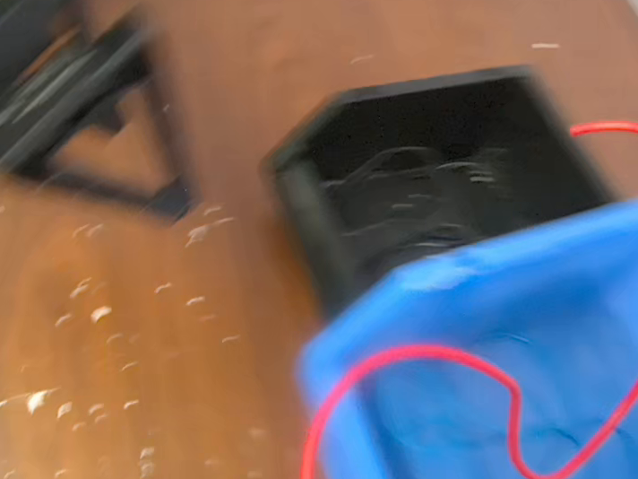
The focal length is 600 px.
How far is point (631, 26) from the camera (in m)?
0.609
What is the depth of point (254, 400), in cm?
33.8
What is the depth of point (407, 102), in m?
0.381
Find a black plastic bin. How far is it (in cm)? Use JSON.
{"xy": [430, 165], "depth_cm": 43.9}
